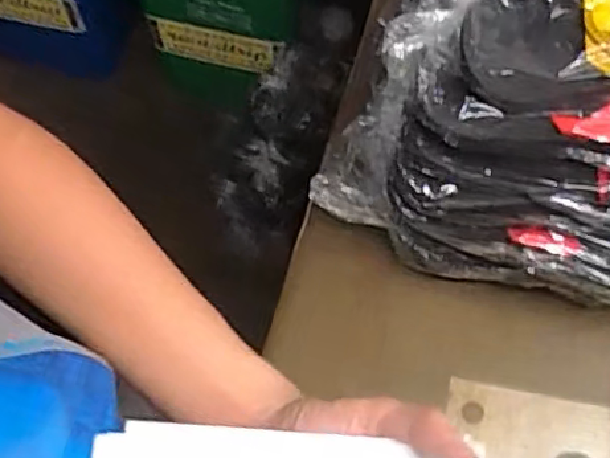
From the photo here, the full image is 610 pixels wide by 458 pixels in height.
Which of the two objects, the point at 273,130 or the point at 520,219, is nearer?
the point at 520,219

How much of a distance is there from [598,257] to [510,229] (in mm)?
65

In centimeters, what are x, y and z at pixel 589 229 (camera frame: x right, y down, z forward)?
(19.4, 0.1, 49.6)

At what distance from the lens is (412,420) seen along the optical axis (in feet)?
0.968

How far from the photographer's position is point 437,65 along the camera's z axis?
489mm

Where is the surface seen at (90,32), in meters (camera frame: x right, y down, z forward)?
(-0.414, -0.381, 1.519)

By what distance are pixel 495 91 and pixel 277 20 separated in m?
0.936

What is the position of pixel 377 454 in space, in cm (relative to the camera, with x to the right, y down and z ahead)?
(3.1, 9.4, 30.5)

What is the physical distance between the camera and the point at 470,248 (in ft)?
1.859

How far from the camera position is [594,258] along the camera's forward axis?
518 mm

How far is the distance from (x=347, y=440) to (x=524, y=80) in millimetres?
255

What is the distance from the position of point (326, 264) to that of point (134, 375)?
0.426m

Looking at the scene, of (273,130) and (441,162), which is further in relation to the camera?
(273,130)

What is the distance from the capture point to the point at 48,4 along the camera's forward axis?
4.860ft

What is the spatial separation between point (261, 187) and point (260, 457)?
3.546 ft

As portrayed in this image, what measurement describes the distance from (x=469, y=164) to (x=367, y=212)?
0.141 meters

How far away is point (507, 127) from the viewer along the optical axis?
469 millimetres

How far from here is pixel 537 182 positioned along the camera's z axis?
1.583 ft

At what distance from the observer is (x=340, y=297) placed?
2.532 feet

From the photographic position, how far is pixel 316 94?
1281 mm

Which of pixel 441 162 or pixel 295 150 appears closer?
pixel 441 162
